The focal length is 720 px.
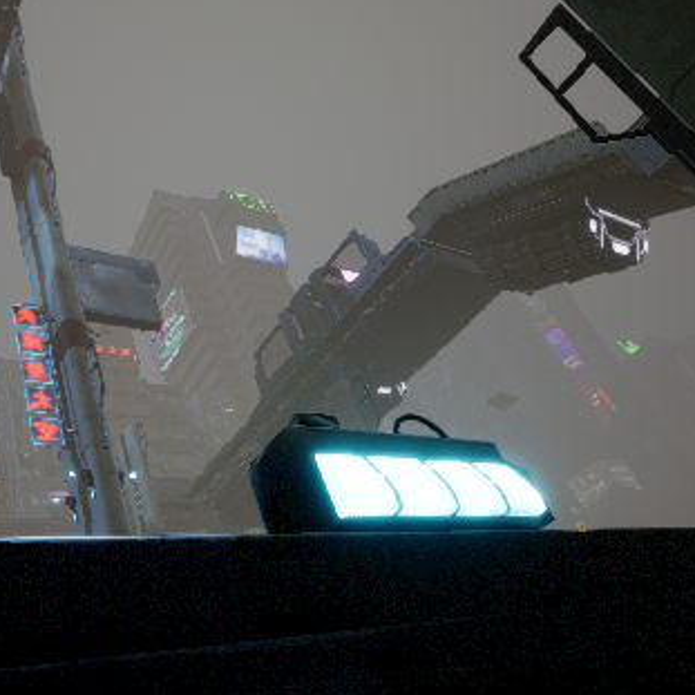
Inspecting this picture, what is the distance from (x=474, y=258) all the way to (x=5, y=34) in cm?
1970

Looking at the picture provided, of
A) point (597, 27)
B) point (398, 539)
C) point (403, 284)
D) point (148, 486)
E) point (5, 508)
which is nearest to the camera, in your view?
point (398, 539)

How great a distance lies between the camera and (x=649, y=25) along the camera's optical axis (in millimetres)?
8586

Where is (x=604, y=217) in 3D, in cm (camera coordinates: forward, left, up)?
(2430, -751, 375)

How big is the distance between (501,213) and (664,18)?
17025 millimetres

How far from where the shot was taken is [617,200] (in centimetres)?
2480

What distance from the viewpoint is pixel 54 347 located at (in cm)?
2114

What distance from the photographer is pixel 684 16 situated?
27.3 feet

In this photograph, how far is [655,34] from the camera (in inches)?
335

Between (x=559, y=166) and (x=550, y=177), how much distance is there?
1.90 ft

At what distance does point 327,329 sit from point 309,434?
27.1 m

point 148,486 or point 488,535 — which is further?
point 148,486

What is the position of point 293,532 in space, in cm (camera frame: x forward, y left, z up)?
(225, 17, -60)

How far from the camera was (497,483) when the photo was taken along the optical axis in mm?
2898

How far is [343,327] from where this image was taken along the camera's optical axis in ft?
96.5

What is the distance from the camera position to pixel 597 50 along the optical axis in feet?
30.6

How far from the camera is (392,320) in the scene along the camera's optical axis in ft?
95.0

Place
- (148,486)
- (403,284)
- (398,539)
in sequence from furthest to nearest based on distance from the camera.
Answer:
1. (148,486)
2. (403,284)
3. (398,539)

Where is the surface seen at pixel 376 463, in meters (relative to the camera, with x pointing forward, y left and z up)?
(2.58, -0.09, -0.42)

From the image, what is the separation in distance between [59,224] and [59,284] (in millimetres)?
2942

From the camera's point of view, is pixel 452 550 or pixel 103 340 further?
pixel 103 340

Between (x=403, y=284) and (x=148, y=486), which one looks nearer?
(x=403, y=284)

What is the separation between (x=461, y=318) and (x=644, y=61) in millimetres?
22258
